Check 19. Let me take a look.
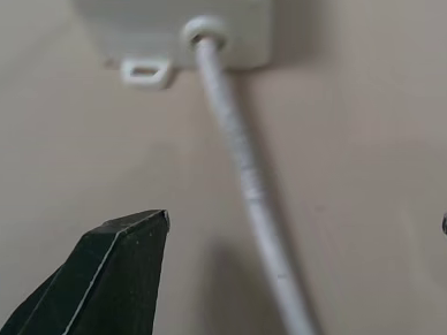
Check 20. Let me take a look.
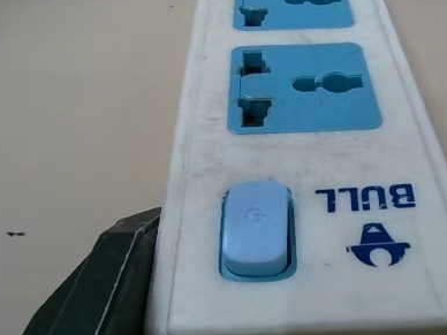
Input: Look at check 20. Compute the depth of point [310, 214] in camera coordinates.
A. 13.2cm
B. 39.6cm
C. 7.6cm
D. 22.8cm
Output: C.
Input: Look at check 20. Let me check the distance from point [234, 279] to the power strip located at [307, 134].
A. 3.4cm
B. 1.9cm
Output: A.
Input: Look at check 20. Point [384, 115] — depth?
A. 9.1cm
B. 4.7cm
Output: A.
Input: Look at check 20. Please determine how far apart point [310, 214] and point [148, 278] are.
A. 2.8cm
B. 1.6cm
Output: A.
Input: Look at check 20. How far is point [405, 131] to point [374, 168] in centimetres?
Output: 1.3cm
